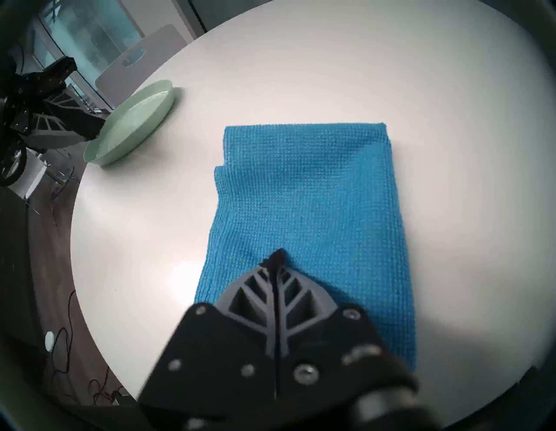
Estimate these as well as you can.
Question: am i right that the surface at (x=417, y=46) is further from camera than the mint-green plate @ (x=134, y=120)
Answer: No.

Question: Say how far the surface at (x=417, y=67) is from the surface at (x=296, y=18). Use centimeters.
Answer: Estimated: 30 centimeters.

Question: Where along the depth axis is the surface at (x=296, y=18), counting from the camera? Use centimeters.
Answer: Its depth is about 35 centimeters.

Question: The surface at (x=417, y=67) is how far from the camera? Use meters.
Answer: 0.18 meters, roughly.

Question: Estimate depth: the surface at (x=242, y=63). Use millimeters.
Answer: About 297 millimeters.

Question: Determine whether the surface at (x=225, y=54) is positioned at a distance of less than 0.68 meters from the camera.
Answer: Yes.

